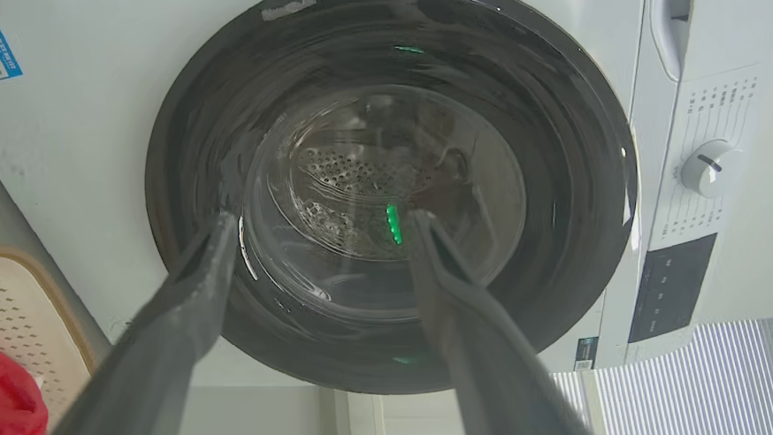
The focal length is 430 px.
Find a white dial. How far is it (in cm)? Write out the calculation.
Location: (711, 169)
Opposite edges: (698, 192), (727, 143)
Size in the image = sqrt((727 - 698)**2 + (192 - 143)**2) = 57 px
Actual size ~ 5.6 cm
Distance from the camera = focal length * actual size / size in the image = 430 * 5.6 / 57 = 42.2 cm
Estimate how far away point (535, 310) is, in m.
0.47
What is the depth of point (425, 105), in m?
0.43
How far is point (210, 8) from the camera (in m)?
0.40
